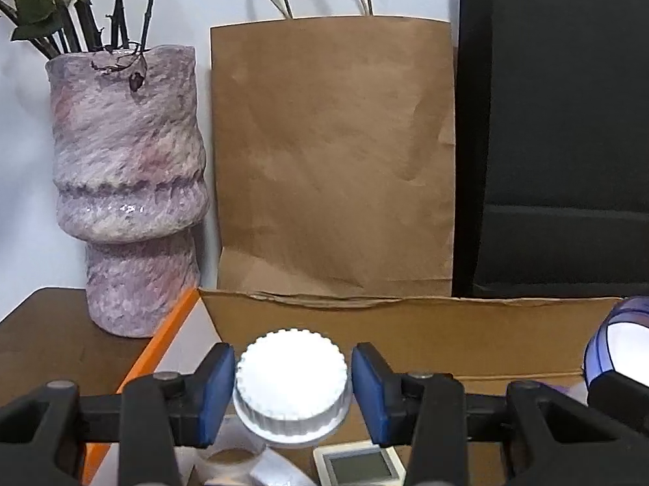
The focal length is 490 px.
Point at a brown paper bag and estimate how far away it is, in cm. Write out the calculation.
Position in the image: (334, 153)
Edges: (212, 109), (453, 109)
Span in the image = 453 - 212 = 241 px
True span ≈ 20.3 cm
Distance = focal length · true span / span in the image = 490 · 20.3 / 241 = 41.3 cm
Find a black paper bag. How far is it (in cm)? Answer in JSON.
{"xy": [590, 140], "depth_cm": 31.9}
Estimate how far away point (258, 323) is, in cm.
34.1
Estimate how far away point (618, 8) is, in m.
0.286
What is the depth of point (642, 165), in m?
0.317
